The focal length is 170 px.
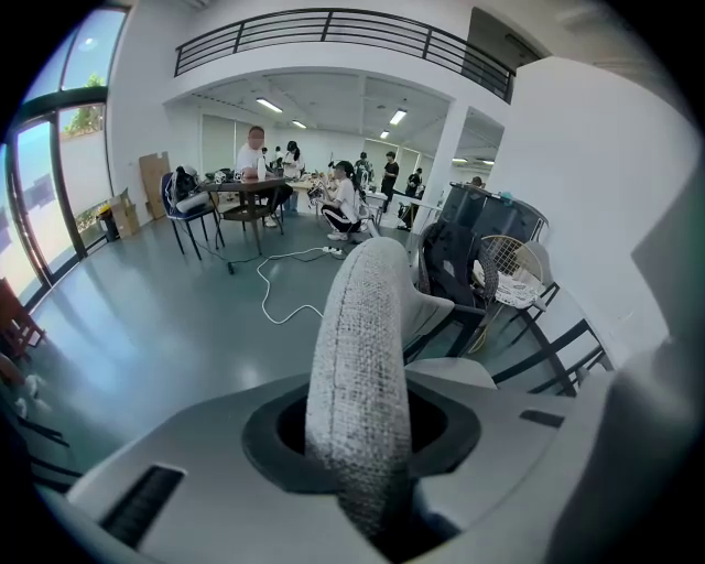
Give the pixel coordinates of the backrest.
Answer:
[358,373]

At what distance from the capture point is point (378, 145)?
4.459m

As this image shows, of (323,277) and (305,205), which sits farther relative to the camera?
(305,205)

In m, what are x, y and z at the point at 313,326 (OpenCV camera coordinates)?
(-0.248, 0.254, 0.958)

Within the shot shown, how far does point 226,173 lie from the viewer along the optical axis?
106.0 centimetres

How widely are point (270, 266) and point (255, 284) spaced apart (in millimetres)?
267

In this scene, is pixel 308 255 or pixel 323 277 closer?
pixel 323 277

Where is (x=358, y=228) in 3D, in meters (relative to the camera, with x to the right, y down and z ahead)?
(0.047, -0.704, 2.031)

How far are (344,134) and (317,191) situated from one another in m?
4.321

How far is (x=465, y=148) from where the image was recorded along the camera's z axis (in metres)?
3.730

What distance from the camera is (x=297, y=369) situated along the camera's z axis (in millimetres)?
735

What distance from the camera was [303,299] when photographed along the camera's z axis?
1.122m

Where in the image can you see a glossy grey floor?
(144, 331)

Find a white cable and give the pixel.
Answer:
[266, 288]

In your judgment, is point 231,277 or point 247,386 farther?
point 231,277

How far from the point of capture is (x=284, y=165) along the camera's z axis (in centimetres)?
274.2

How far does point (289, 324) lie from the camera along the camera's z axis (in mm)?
933

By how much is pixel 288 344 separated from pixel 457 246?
1.075m

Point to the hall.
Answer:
[144,308]

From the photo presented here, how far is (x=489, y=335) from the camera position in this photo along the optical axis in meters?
1.169

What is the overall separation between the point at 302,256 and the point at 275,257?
0.253m
